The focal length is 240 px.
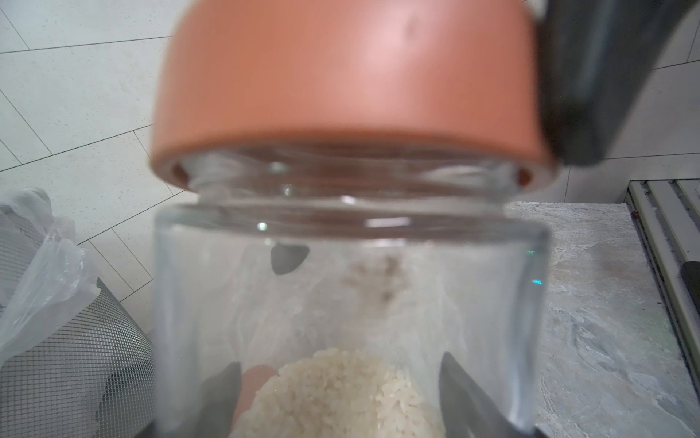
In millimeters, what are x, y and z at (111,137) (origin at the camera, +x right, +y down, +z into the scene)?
(-430, -163, 460)

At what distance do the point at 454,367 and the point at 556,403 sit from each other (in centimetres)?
22.6

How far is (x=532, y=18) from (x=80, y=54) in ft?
2.157

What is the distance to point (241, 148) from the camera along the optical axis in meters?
0.060

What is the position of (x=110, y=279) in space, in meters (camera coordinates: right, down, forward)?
(-0.443, 0.088, 0.471)

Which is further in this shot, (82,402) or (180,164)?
(82,402)

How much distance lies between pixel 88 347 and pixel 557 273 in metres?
0.549

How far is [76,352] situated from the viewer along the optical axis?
0.231 metres

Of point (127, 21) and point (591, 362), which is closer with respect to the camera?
point (591, 362)

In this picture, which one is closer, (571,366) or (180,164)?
(180,164)

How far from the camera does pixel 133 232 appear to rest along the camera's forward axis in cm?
49.0

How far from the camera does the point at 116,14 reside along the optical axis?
45.2 centimetres

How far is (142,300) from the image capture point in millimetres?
511

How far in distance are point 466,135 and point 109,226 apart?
62.1cm

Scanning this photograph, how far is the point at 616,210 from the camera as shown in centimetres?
38.9

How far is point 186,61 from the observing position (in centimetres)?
5.5

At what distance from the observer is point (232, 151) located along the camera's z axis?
0.064 metres
